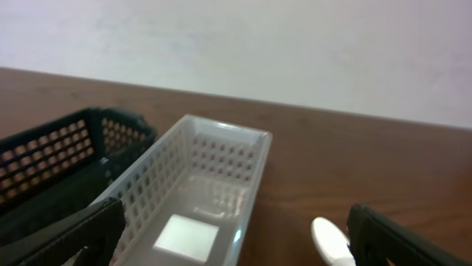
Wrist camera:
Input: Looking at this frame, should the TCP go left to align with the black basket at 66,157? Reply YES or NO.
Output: YES.
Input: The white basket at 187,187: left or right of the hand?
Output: left
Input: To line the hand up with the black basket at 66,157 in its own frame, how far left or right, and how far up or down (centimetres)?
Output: 23.6 left, 10.0 down
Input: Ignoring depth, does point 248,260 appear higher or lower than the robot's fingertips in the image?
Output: Lower.
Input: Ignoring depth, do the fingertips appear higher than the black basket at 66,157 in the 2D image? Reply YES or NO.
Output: NO.
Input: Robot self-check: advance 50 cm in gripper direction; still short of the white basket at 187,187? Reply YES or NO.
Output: NO.
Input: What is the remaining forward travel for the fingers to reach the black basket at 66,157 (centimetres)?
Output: 21.5
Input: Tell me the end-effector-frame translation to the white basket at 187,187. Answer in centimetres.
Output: 6.6 left, 13.9 down, 20.2 forward
